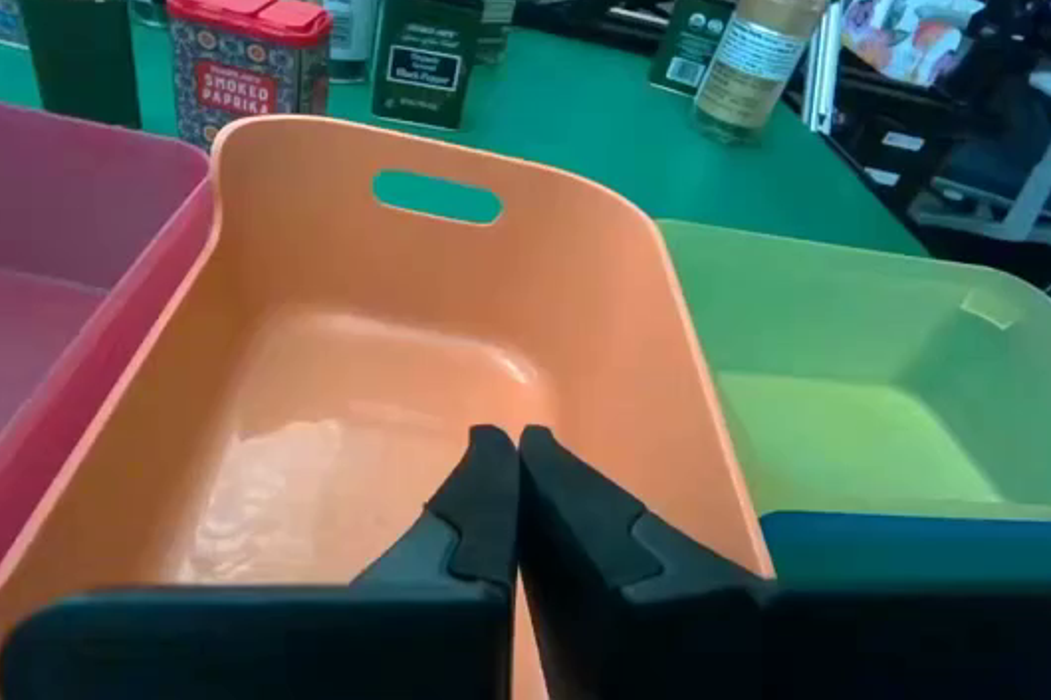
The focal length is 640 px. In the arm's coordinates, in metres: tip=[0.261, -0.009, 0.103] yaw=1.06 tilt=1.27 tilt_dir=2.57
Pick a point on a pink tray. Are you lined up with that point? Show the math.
Pink tray: at (10, 221)
Going straight down, the gripper lands at: (427, 692)
Error right in the picture: about -0.156 m
Error up in the picture: about 0.127 m
Picture right, in the arm's axes = (cos(yaw), sin(yaw)) = (cos(1.06), sin(1.06)) = (0.489, 0.872)
Picture up, in the arm's axes = (-sin(yaw), cos(yaw)) = (-0.872, 0.489)
Move = error right * picture right + error up * picture up = -0.156 * (0.489, 0.872) + 0.127 * (-0.872, 0.489) = (-0.187, -0.074) m
Goal = tip + move = (0.261, -0.009) + (-0.187, -0.074) = (0.074, -0.083) m
Distance to move = sqrt((-0.187)^2 + (-0.074)^2) = 0.201 m
Lined up (within 0.02 m)? 0.201 >= 0.02, so no
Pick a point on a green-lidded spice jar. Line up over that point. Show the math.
Green-lidded spice jar: at (415, 88)
Going straight down, the gripper lands at: (427, 692)
Error right in the picture: about -0.025 m
Error up in the picture: about 0.349 m
Picture right, in the arm's axes = (cos(yaw), sin(yaw)) = (cos(1.06), sin(1.06)) = (0.489, 0.872)
Picture up, in the arm's axes = (-sin(yaw), cos(yaw)) = (-0.872, 0.489)
Move = error right * picture right + error up * picture up = -0.025 * (0.489, 0.872) + 0.349 * (-0.872, 0.489) = (-0.317, 0.149) m
Goal = tip + move = (0.261, -0.009) + (-0.317, 0.149) = (-0.056, 0.140) m
Distance to move = sqrt((-0.317)^2 + 0.149^2) = 0.350 m
Lined up before the move (within 0.02 m)? 0.350 >= 0.02, so no
